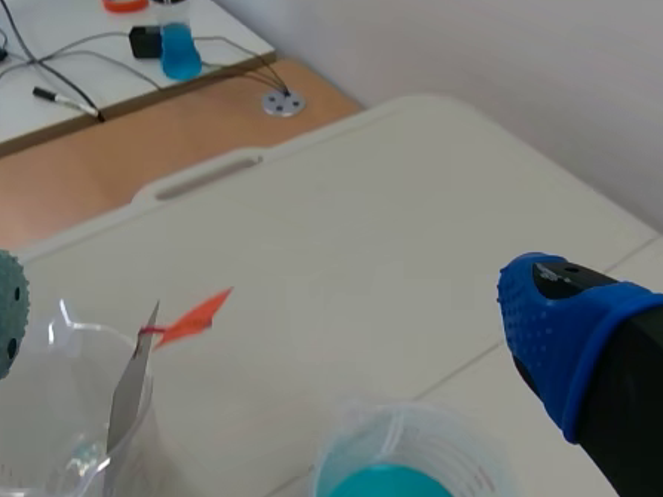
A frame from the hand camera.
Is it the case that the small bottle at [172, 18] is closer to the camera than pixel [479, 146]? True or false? False
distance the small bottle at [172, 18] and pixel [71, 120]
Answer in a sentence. Measured point to point, the small bottle at [172, 18] and pixel [71, 120] are 23.3cm apart.
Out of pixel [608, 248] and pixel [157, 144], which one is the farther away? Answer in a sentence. Of the two, pixel [608, 248] and pixel [157, 144], the farther is pixel [157, 144].
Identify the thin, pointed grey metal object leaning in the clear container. It looks like a pair of metal tweezers.
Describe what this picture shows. A robot gripper with blue and grey-green textured fingertips is above a pale table holding a clear beaker with a metal tool and red tag in it and a container of blue liquid, with cables, a pen and another vessel of blue liquid on a white surface behind.
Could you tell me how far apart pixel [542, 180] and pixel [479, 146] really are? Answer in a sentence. As the crow flies, pixel [542, 180] to pixel [479, 146] is 6.7cm.
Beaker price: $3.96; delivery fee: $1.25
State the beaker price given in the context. The beaker price is $3.96.
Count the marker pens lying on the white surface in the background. There is one marker pen.
